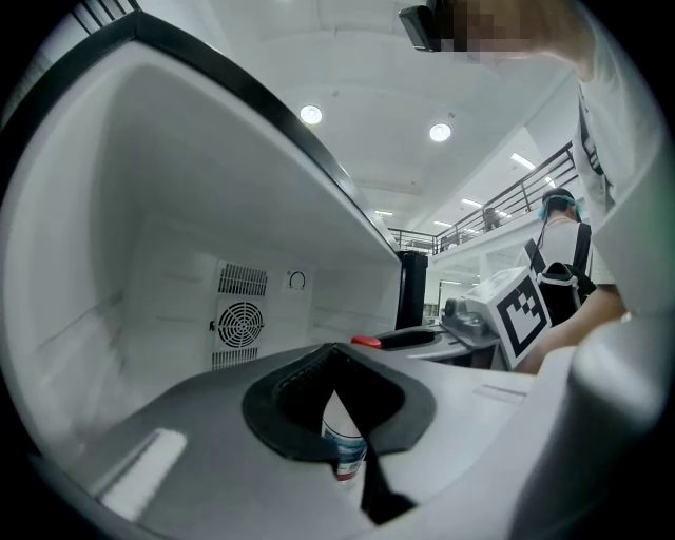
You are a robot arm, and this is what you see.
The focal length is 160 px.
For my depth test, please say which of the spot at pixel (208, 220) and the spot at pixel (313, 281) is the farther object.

spot at pixel (313, 281)

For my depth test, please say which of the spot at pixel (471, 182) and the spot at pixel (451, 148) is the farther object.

spot at pixel (471, 182)

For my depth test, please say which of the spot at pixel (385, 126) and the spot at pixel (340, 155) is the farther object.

spot at pixel (340, 155)

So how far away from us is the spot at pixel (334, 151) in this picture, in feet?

15.6

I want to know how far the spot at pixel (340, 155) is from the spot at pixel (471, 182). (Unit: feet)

16.3

